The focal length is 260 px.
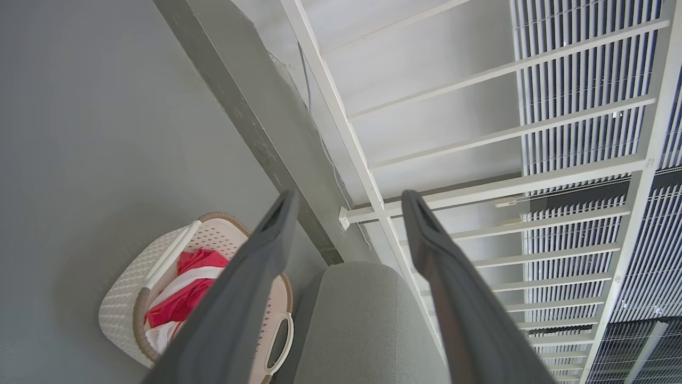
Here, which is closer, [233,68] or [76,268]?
[76,268]

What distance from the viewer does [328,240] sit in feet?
3.036

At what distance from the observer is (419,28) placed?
2.705ft

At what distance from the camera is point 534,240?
98.8cm

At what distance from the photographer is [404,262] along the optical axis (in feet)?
3.641

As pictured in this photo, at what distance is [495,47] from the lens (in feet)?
2.692

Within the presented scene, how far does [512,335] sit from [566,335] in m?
1.583

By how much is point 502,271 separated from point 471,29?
98.2 cm

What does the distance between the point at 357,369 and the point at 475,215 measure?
2.891 feet

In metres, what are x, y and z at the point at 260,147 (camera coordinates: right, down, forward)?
(-0.223, -0.102, 0.727)

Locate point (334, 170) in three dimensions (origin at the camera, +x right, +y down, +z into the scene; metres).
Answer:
(-0.024, -0.056, 1.080)

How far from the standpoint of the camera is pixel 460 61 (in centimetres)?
86.7

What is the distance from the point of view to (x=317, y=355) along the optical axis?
0.564 meters

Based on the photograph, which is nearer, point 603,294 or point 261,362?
point 261,362

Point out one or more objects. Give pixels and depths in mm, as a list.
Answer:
- slatted blinds (581, 80): 655 mm

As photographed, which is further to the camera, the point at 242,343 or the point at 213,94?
the point at 213,94

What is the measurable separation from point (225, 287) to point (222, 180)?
0.616 m

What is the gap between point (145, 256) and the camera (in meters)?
0.381
